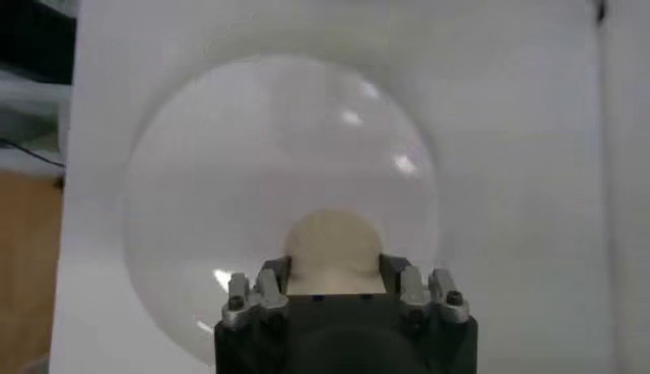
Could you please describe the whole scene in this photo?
A dark gripper with metal parts reaches in from the bottom, with a pale, rounded, bun-like item between its fingers. Beyond it is a shiny round plate on a white surface. A brown area and some dark, blurry items are visible at the left edge.

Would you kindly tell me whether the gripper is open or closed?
The gripper is partly open, with its fingers on either side of a pale item.

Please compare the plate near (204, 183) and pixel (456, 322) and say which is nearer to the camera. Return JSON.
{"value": "pixel (456, 322)"}

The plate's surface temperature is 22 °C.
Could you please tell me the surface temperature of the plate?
The plate's surface temperature is 22 °C.

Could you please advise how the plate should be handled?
Gently, by its rim

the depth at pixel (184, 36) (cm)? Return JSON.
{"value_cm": 35.9}

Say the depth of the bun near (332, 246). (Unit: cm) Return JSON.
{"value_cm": 23.1}

